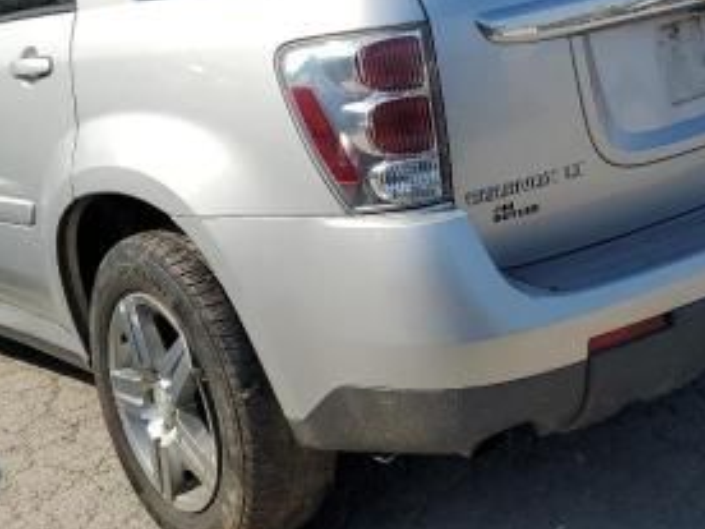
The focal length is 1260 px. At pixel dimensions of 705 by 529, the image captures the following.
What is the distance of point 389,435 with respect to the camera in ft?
8.40

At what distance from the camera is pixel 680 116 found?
2.67 meters

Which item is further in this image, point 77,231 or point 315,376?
point 77,231

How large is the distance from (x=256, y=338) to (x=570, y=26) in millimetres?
924

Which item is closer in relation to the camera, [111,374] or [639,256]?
[639,256]

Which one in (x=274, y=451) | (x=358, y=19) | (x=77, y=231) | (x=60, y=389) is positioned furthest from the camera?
(x=60, y=389)

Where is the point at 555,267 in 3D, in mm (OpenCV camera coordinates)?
(412, 5, 2530)

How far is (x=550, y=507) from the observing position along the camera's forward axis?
128 inches

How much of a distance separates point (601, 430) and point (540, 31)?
154 cm

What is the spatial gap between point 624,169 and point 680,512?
39.8 inches

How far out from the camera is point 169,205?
9.19ft

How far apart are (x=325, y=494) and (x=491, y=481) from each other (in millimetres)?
611

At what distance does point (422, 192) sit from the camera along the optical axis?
239 centimetres

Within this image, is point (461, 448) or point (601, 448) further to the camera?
point (601, 448)

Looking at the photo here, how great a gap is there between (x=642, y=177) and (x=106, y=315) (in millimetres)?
1384

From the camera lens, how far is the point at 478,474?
11.4 ft

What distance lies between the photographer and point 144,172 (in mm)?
2847

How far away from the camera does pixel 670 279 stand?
8.33ft

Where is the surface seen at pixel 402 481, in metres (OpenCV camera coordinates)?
(0.14, 0.59, 3.46)

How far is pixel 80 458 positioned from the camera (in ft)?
12.6

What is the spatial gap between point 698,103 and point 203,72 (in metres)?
1.08

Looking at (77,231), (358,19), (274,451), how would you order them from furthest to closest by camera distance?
(77,231) → (274,451) → (358,19)

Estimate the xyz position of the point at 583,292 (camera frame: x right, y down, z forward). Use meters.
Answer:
(0.46, 0.05, 2.46)
